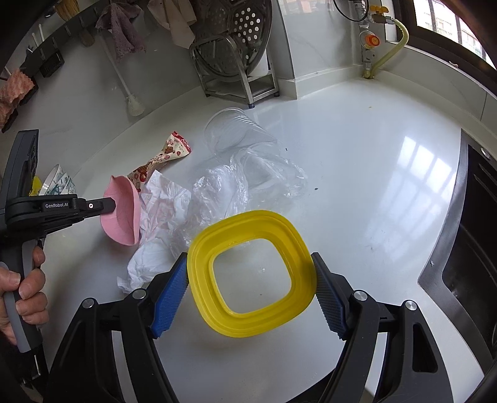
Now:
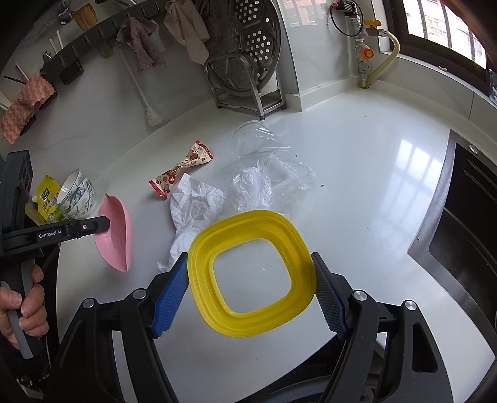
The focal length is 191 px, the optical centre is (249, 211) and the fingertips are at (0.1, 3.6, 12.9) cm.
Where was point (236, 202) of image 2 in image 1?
[199, 214]
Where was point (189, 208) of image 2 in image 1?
[156, 213]
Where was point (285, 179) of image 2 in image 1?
[267, 180]
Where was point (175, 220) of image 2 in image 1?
[141, 226]
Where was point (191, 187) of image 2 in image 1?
[161, 187]
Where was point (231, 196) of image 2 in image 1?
[193, 205]
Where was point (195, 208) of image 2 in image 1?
[162, 213]
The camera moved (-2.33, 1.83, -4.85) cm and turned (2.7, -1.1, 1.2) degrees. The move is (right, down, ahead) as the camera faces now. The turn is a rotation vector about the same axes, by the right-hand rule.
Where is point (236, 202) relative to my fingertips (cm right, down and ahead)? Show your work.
Same point in image 1: (199, 214)
Lens distortion: small
Without the rotation = (199, 214) rotated by (-2.7, 1.1, -1.2) degrees = (203, 224)
Parallax in x = 203 - 236 = -33 px
Pixels from centre = 203 - 249 = -46 px
Depth = (focal length · move right - pixels from centre · move ahead) / parallax = (191 · (-2.33) - (-46) · (-4.85)) / (-33) = (-445.03 - 223.1) / (-33) = -668.13 / (-33) = 20.2 cm
Right of the camera = (x - centre x) · depth / focal length = (236 - 249) · 20.2 / 191 = -1.4 cm
Down from the camera = (y - centre y) · depth / focal length = (202 - 211) · 20.2 / 191 = -1.0 cm
Offset = (right, down, depth) - fingertips = (-1.4, -1.0, 20.2) - (0.1, 3.6, 12.9) = (-1.5, -4.6, 7.3) cm
Would closing now pinch that exact spot? no
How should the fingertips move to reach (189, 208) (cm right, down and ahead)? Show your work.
Same point in image 1: (156, 213)
Lens distortion: too large to triangulate
Depth ≈ 26.0 cm
Right of the camera ≈ -8.4 cm
Down from the camera ≈ -0.4 cm
Offset = (right, down, depth) - fingertips = (-8.4, -0.4, 26.0) - (0.1, 3.6, 12.9) = (-8.5, -4.0, 13.1) cm
Would closing now pinch that exact spot? no
